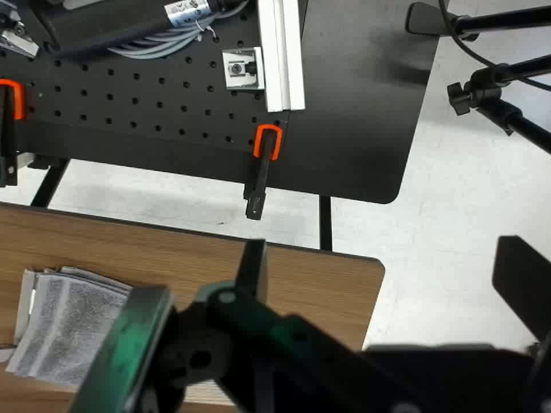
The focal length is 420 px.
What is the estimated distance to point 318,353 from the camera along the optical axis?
0.085m

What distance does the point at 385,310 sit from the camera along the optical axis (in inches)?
55.89

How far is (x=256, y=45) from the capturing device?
0.463m

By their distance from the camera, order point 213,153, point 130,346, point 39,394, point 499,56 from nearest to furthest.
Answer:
point 130,346 → point 213,153 → point 39,394 → point 499,56

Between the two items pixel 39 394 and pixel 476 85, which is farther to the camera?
pixel 39 394

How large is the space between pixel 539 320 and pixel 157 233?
1.681ft

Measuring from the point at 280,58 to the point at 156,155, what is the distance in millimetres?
184

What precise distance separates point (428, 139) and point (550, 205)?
0.489 meters

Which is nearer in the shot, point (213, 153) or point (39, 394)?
point (213, 153)

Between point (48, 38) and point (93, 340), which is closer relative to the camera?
point (48, 38)

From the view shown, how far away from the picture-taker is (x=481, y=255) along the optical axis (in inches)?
53.65

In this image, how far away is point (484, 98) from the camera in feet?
1.365

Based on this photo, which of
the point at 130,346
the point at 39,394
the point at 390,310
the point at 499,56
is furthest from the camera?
the point at 390,310

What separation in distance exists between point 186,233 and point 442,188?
0.955 metres

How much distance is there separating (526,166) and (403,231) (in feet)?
1.418

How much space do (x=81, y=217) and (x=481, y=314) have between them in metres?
1.358

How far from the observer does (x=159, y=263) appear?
0.594 metres

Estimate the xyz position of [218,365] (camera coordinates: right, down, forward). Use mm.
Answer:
(-15, 43, 116)

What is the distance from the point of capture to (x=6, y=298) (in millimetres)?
601

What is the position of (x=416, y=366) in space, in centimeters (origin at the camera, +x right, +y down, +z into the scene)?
(3.0, 3.4, 8.7)

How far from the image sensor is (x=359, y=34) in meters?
0.478

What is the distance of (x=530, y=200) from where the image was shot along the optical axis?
1.302 m

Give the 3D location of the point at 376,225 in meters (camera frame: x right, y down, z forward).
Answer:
(0.323, 0.061, 1.317)
